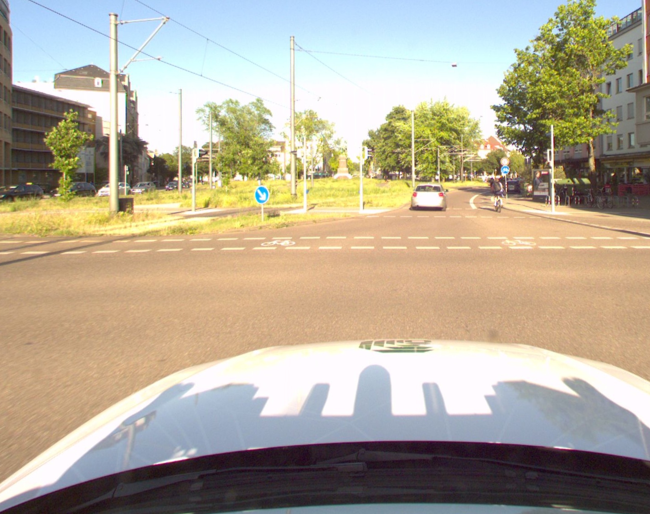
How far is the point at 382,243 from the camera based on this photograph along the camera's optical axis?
403 inches

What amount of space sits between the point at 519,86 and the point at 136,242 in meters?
34.8

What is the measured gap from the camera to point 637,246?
9.26 m

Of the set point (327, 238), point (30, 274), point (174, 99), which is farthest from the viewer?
point (174, 99)

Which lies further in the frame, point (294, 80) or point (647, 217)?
point (294, 80)

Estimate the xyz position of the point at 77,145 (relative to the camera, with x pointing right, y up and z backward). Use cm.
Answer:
(-1473, 682, -2848)

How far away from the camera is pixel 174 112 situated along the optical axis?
47291 mm

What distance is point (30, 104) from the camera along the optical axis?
77753 millimetres

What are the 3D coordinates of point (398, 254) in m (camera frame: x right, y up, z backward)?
(1.47, 0.04, -8.70)

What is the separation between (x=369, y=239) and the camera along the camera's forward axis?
436 inches

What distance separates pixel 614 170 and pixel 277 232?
3681 centimetres

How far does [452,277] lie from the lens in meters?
6.59

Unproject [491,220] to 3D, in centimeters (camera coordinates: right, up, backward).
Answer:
(654, 136, -1658)

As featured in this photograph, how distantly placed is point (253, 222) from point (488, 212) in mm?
11881

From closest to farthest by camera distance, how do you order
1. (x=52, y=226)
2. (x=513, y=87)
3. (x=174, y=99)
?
(x=52, y=226), (x=513, y=87), (x=174, y=99)

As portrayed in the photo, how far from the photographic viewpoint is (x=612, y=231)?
12071mm

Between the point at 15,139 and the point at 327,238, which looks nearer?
the point at 327,238

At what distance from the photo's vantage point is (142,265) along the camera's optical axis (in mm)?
8660

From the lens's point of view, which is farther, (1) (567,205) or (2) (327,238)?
(1) (567,205)

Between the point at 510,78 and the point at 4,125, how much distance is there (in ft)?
208

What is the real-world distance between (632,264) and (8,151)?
250 feet

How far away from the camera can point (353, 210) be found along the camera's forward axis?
21.8m

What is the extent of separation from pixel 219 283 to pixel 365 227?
8.12 meters
